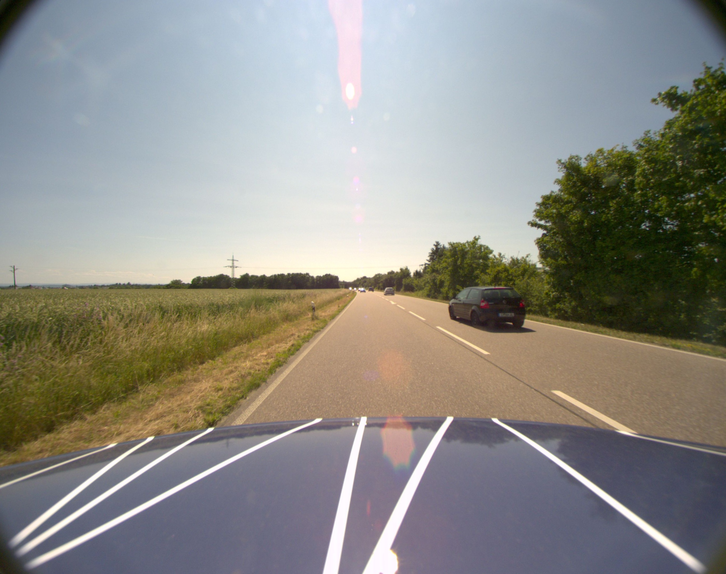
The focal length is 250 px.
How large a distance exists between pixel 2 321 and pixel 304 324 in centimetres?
827

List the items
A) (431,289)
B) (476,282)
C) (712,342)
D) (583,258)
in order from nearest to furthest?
(712,342) < (583,258) < (476,282) < (431,289)

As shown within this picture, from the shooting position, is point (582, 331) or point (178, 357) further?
point (582, 331)

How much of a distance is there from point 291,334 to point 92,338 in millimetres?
5277

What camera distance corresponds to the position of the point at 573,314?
643 cm

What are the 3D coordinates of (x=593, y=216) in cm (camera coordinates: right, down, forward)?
(905, -289, 1008)

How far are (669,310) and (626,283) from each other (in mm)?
1670

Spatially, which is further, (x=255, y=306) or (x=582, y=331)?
(x=255, y=306)

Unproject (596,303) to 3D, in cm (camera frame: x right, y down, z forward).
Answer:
(861, 52, 947)

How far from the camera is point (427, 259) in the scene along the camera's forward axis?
75038 mm

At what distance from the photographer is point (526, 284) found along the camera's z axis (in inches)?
581

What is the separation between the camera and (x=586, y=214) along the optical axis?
11.0m

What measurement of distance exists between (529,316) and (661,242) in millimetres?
5654

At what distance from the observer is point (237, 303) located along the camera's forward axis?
12262 mm

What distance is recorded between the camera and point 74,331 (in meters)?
5.07

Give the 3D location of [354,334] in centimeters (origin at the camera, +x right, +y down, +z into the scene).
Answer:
(-35, 160, 916)

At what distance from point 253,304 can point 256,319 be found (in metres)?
1.99

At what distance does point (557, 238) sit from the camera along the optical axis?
11.6 meters

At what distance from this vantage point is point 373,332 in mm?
9433

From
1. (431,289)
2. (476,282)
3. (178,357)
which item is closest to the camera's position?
(178,357)

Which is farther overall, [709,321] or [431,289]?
[431,289]

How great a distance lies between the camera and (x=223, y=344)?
23.6ft

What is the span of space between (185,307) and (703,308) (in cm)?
1534
